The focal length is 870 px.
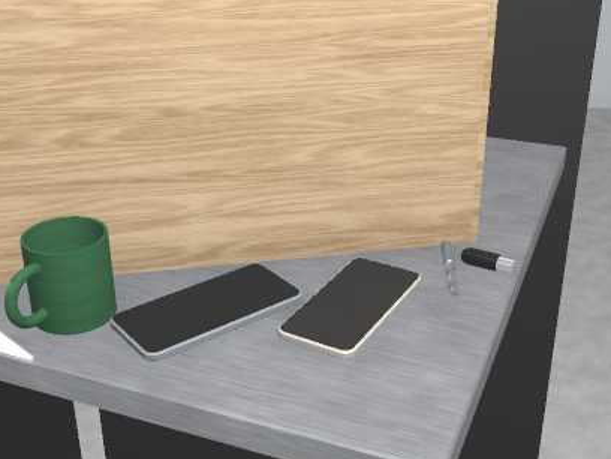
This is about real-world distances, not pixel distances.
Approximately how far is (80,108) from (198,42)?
0.380 ft

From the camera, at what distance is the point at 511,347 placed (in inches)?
54.28

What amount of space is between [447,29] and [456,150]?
11.7 centimetres

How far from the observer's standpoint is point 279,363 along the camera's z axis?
27.05 inches

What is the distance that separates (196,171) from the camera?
2.571 feet

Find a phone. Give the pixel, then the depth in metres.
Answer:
(349, 308), 0.744 metres

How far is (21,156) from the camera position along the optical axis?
0.750m

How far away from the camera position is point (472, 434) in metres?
1.480

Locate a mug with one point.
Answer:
(66, 278)

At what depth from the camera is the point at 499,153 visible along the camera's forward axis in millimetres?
1079

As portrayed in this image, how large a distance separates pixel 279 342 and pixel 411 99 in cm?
25.2

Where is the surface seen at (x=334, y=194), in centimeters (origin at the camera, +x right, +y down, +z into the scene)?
(2.8, -3.3, 81.7)

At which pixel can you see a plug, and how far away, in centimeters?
[487, 260], 81.2 centimeters

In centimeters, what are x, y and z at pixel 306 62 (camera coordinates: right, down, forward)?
(0.1, -14.6, 75.6)

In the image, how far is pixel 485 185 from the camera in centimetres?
99.3

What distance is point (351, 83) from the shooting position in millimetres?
771
